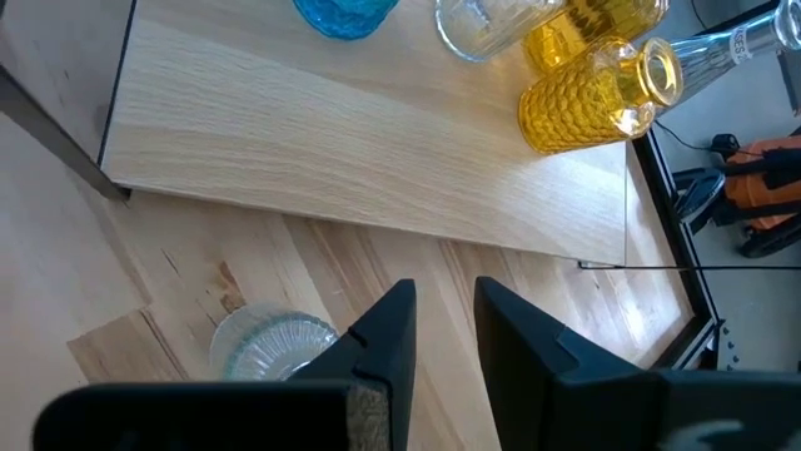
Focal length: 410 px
is the yellow vase near [588, 107] over 10 cm wide
True or false?
Answer: False.
